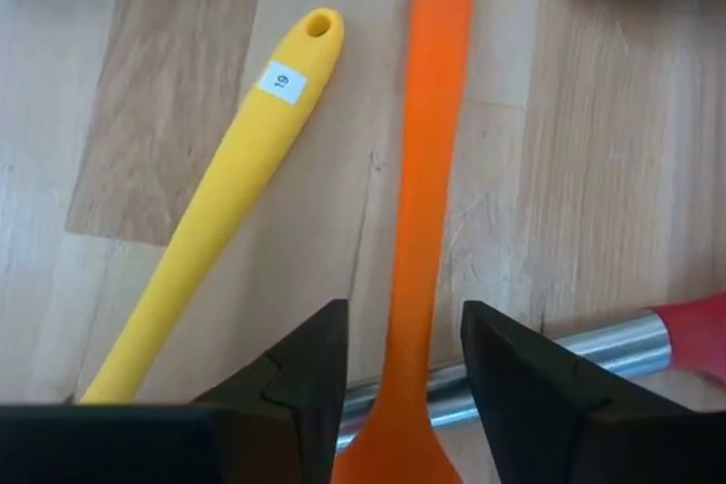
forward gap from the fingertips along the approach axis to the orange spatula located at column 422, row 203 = 1.4 centimetres
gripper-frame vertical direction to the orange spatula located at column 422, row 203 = up
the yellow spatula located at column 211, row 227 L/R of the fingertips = left
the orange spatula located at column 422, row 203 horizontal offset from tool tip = 0.4 centimetres to the right
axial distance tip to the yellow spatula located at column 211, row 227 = 0.8 centimetres
